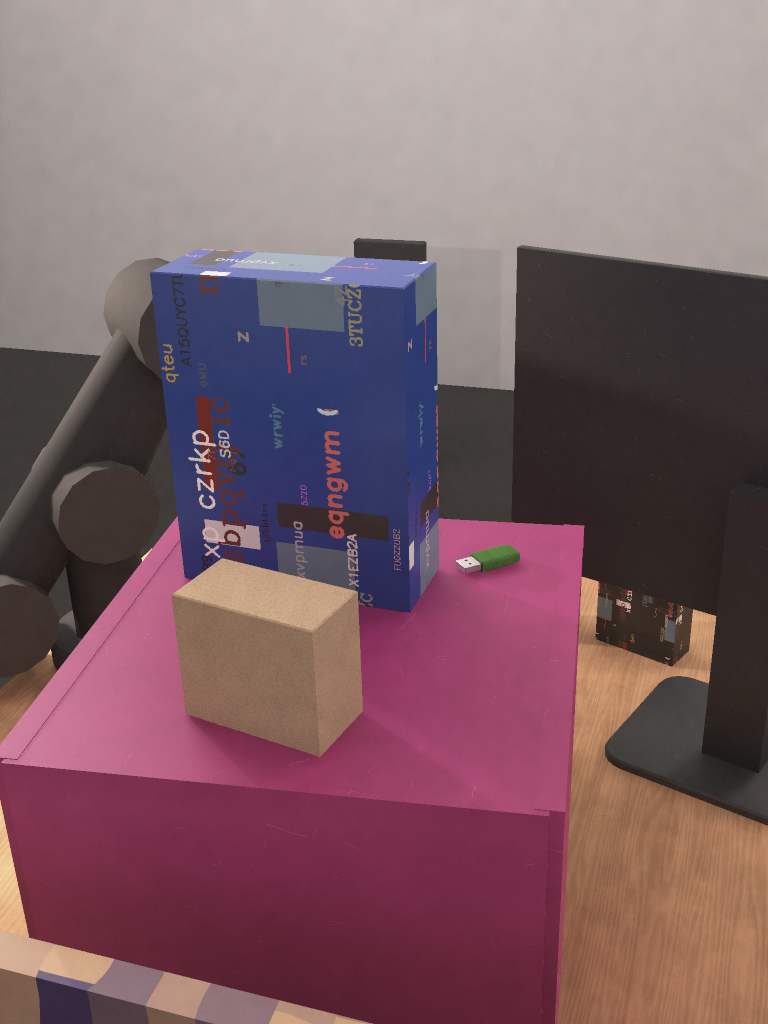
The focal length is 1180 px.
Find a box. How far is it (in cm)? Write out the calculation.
Location: (304, 416)
Edge pixels: (168, 432), (437, 429)
Apparent span = √((437 - 168)² + (432 - 429)²) = 269 px
True span ≈ 16.5 cm
Depth = focal length · true span / apparent span = 1180 · 16.5 / 269 = 72.4 cm
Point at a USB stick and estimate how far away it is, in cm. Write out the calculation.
Location: (489, 559)
Edge pixels: (458, 567), (517, 551)
Apparent span = √((517 - 458)² + (567 - 551)²) = 61 px
True span ≈ 4.2 cm
Depth = focal length · true span / apparent span = 1180 · 4.2 / 61 = 81.2 cm
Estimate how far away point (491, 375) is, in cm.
447.5
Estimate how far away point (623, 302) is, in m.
1.018
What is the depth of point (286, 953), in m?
0.622
